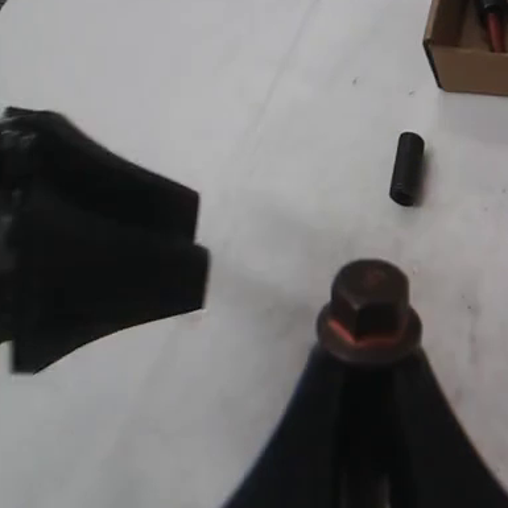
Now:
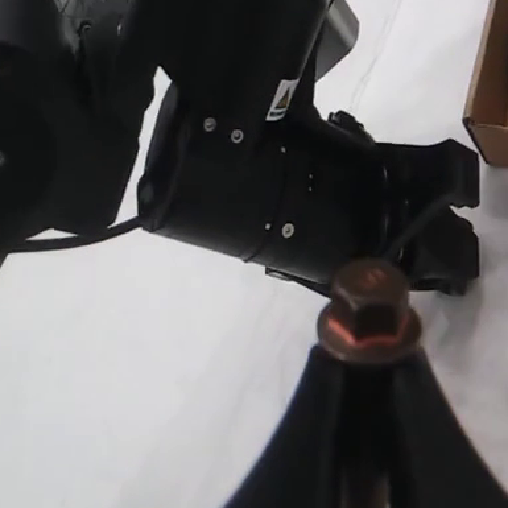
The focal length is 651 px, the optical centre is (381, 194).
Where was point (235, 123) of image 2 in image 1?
moved
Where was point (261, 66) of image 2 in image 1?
moved
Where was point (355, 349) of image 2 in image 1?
moved
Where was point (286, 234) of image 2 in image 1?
moved
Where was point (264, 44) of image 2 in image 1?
moved
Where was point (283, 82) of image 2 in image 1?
moved
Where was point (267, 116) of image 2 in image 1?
moved
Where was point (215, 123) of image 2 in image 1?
moved
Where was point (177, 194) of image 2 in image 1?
moved
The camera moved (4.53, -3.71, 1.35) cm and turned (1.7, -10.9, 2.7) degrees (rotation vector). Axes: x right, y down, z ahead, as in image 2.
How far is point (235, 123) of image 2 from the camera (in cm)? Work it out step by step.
Same point in image 1: it moved, so can't triangulate
Depth by eye ~ 23.0 cm
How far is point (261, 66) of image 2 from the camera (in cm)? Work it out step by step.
Same point in image 1: it moved, so can't triangulate
Depth by eye ~ 22.4 cm
